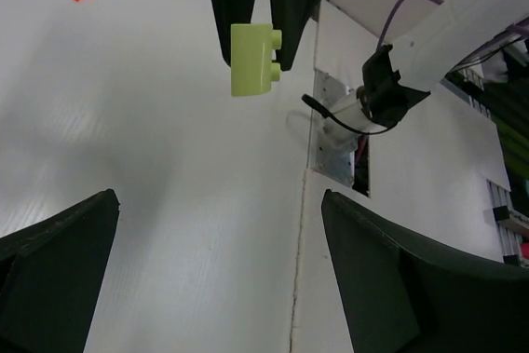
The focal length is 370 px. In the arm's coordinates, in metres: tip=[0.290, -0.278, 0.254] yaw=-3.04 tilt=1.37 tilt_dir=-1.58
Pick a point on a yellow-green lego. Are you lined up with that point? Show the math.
Yellow-green lego: at (254, 42)
Going straight down, the gripper lands at: (105, 282)
Error right in the image ≈ 0.006 m
Error up in the image ≈ 0.067 m
Image right, in the arm's axes = (cos(yaw), sin(yaw)) = (cos(-3.04), sin(-3.04)) = (-0.995, -0.101)
Image up, in the arm's axes = (-sin(yaw), cos(yaw)) = (0.101, -0.995)
Move = error right × image right + error up × image up = 0.006 × (-0.995, -0.101) + 0.067 × (0.101, -0.995) = (0.001, -0.067) m
Goal = tip + move = (0.290, -0.278) + (0.001, -0.067) = (0.291, -0.345) m
Distance to move = √(0.001² + (-0.067)²) = 0.067 m
Lined up (within 0.02 m)? 0.067 ≥ 0.02, so no
